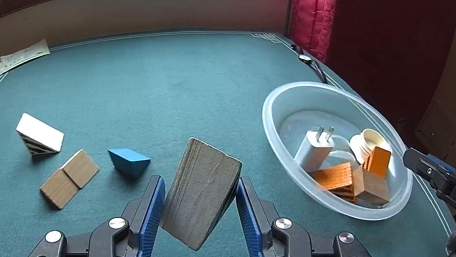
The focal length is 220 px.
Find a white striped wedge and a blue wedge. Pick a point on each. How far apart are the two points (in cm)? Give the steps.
White striped wedge: at (39, 138), depth ≈ 19.7 cm
Blue wedge: at (128, 161), depth ≈ 18.5 cm
Offset in the image plane ≈ 11.7 cm
Depth offset = 19.7 - 18.5 = 1.2 cm
Total distance = √(offset in the image plane² + depth offset²) = √(11.7² + 1.2²) = 11.8 cm
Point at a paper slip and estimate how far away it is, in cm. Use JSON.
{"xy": [25, 55], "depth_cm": 38.7}
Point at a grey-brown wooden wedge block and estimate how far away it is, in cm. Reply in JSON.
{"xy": [200, 196], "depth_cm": 10.4}
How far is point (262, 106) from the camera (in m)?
0.301
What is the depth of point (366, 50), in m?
0.437
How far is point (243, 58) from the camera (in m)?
0.417
